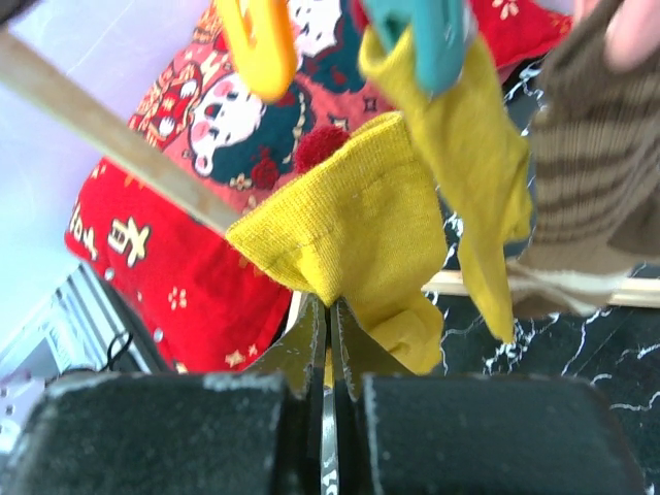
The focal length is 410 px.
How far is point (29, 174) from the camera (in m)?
0.567
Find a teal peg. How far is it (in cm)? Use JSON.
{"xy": [438, 35], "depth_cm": 10.2}
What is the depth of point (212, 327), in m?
0.450
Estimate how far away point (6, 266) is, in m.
0.624
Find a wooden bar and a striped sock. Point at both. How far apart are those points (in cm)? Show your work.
Wooden bar: pixel (104, 128), depth ≈ 24.8 cm
Striped sock: pixel (598, 155), depth ≈ 12.2 cm
Offset in the image plane ≈ 22.8 cm
Depth offset = 24.8 - 12.2 = 12.6 cm
Straight-line distance = sqrt(offset in the image plane^2 + depth offset^2) = sqrt(22.8^2 + 12.6^2) = 26.0 cm
